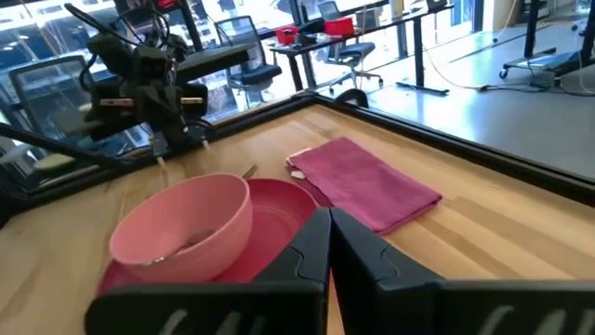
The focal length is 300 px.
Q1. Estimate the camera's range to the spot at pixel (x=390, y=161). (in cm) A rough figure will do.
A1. Around 48 centimeters.

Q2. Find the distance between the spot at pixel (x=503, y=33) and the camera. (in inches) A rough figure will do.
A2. That's 174 inches.

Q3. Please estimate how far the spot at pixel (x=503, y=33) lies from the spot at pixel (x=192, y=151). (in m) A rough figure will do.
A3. Roughly 5.28 meters.

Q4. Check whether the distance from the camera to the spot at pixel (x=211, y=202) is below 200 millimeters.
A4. nope

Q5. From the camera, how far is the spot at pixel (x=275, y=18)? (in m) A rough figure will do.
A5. Looks like 3.55 meters.

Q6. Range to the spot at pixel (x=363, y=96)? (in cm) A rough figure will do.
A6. Depth: 73 centimeters.

